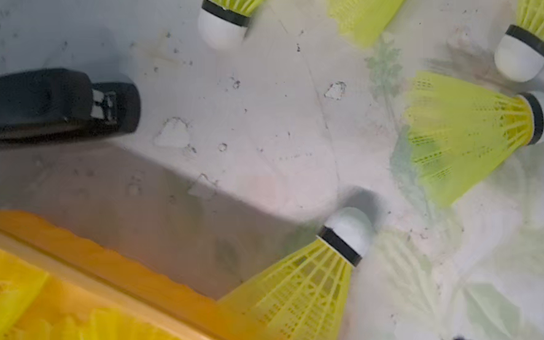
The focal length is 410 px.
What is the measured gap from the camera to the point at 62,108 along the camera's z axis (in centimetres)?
24.3

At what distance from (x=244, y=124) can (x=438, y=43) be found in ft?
0.411

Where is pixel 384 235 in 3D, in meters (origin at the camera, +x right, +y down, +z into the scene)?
(0.065, 0.035, 0.233)

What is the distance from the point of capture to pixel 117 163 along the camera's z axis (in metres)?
0.284

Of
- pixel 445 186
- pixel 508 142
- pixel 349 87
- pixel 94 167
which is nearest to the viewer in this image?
pixel 508 142

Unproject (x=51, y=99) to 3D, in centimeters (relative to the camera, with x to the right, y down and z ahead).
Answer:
(-10.8, -3.6, 24.4)

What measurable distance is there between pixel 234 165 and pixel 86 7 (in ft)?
0.456

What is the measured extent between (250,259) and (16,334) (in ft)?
0.409

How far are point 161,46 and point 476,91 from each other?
0.638 ft

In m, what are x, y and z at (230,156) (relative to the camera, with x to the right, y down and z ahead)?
(-0.022, -0.009, 0.262)

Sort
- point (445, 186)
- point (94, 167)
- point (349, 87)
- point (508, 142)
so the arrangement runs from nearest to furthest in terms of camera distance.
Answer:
point (508, 142) < point (445, 186) < point (349, 87) < point (94, 167)

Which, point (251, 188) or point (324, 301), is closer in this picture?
point (324, 301)

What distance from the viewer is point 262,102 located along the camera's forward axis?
0.842ft

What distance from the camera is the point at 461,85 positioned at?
0.691 feet

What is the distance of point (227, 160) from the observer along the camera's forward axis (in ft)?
0.861

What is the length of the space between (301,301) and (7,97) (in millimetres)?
183

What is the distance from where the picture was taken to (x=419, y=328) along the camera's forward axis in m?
0.226

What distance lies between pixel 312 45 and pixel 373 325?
15.5 centimetres

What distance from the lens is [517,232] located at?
0.687 feet

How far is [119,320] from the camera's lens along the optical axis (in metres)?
0.229

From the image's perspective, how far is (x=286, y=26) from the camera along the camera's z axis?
0.253 metres

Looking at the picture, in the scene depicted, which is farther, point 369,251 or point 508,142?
point 369,251

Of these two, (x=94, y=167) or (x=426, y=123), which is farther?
(x=94, y=167)
